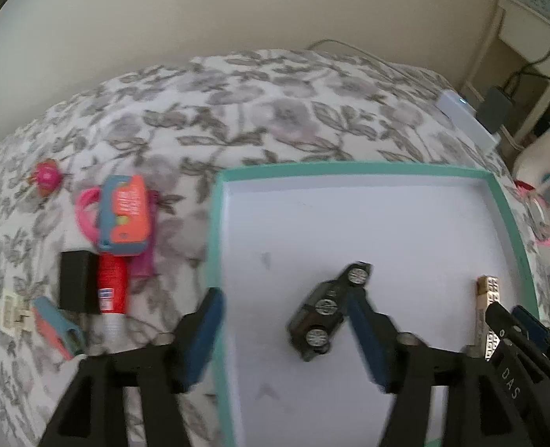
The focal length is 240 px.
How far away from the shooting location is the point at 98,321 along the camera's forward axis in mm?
154

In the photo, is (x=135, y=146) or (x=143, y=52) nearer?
(x=135, y=146)

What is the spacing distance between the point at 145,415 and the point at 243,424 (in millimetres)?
119

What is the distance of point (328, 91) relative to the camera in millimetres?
276

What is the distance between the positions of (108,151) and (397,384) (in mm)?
333

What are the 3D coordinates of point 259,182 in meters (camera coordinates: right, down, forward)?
(-0.012, -0.033, 0.192)

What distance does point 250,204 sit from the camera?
19.7 centimetres

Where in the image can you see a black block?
(77, 283)

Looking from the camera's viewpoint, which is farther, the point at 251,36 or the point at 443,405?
the point at 251,36

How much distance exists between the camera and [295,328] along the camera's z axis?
0.130m

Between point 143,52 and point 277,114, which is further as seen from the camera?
point 143,52

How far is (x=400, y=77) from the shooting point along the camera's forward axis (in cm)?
31.5

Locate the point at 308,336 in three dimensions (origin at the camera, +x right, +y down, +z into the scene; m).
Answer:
(0.018, 0.062, 0.122)

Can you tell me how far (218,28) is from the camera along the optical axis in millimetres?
320

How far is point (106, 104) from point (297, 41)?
35.5 centimetres

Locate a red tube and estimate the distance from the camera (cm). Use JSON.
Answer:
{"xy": [112, 283], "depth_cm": 15.2}

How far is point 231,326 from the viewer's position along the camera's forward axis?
155 mm

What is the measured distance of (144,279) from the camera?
0.564 feet

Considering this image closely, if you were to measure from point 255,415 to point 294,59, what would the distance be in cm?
44.1

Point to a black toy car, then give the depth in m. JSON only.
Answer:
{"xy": [323, 310], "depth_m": 0.131}
